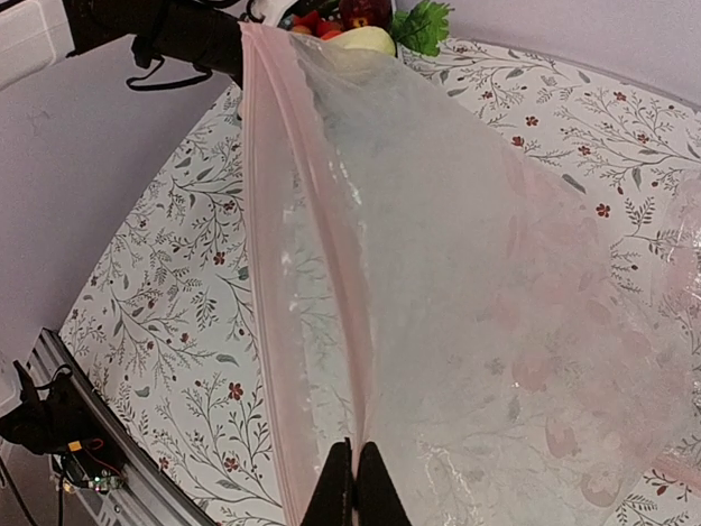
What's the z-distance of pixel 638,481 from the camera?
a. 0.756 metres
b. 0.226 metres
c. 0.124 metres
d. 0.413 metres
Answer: b
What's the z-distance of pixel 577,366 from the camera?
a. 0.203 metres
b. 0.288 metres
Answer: b
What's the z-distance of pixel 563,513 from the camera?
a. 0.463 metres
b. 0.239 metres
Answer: b
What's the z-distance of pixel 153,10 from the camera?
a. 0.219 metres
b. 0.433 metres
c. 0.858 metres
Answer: a
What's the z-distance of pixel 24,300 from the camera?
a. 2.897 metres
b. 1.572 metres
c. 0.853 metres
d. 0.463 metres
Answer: d
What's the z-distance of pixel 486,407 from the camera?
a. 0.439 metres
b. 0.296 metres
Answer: b
